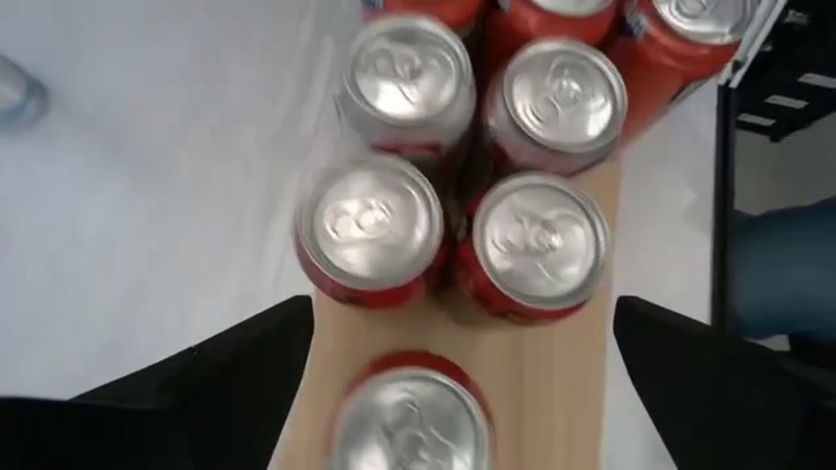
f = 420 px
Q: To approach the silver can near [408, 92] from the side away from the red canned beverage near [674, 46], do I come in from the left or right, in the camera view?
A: Left
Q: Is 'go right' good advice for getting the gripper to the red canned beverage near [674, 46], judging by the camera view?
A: Yes
